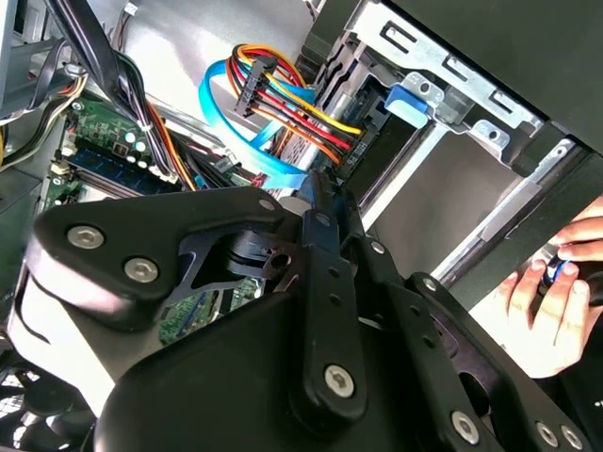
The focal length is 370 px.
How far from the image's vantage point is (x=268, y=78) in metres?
0.146

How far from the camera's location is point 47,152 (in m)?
0.308

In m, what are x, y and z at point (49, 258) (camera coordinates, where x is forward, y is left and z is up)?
(0.065, 0.044, -0.006)

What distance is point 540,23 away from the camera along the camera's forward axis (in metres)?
0.114

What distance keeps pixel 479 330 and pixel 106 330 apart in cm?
9.2

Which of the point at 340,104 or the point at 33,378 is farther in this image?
the point at 33,378

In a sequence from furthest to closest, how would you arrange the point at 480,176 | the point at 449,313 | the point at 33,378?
the point at 33,378 → the point at 480,176 → the point at 449,313

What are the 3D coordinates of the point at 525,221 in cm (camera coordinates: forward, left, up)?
(15.2, -9.3, 0.1)

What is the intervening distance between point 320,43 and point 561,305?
0.360 m

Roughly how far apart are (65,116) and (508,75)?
29.7cm

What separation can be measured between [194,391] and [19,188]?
0.329 m

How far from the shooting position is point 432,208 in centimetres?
23.4

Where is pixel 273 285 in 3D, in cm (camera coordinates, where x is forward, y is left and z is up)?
(10.8, 0.8, -1.8)

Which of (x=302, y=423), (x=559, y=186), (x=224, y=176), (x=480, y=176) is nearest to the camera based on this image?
(x=302, y=423)

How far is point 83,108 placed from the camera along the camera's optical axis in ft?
0.920

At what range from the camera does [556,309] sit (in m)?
0.352

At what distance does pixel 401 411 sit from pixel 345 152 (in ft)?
0.336

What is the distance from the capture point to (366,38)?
12.0 cm

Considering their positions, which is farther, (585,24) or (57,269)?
(585,24)

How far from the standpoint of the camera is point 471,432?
6.4cm

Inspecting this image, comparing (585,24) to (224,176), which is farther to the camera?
(224,176)

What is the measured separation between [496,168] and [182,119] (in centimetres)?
23.2

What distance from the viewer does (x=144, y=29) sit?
26.8cm
